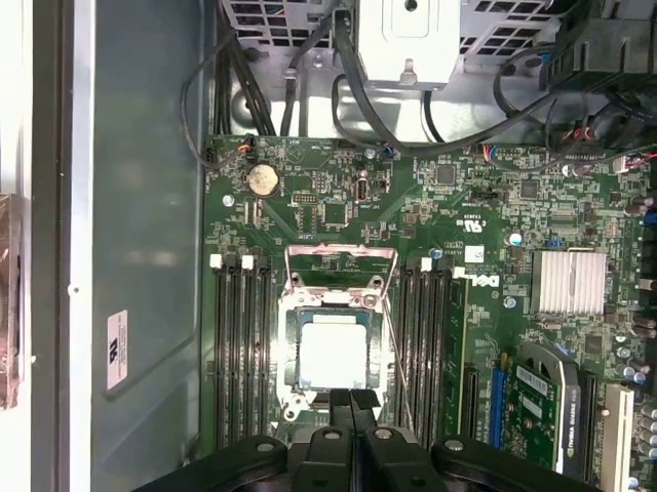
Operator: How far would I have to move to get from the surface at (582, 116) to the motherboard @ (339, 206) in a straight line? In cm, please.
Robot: Roughly 18.0 cm.
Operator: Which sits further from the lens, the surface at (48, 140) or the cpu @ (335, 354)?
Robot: It's the cpu @ (335, 354).
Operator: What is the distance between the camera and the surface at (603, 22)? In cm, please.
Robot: Around 19.9 cm.
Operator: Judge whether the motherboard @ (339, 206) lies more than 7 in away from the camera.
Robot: Yes
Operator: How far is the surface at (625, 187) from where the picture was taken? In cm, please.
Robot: About 28.0 cm from the camera.
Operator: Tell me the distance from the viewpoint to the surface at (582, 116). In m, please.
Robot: The camera is 0.279 m from the surface at (582, 116).
